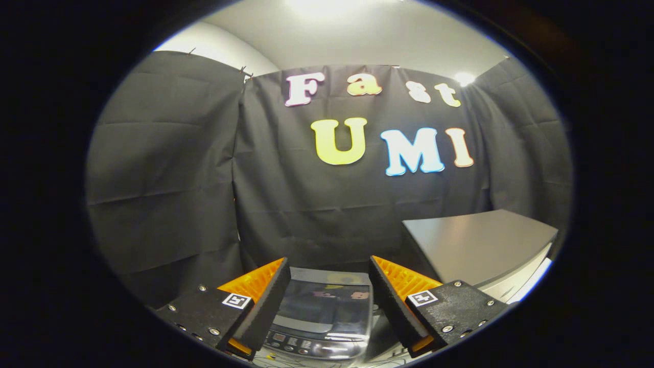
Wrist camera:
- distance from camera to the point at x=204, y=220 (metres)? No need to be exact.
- Looks like 0.63 metres.
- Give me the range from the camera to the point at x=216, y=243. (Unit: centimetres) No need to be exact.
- 66 centimetres or so.
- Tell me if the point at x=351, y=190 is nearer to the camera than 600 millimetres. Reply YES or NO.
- NO.
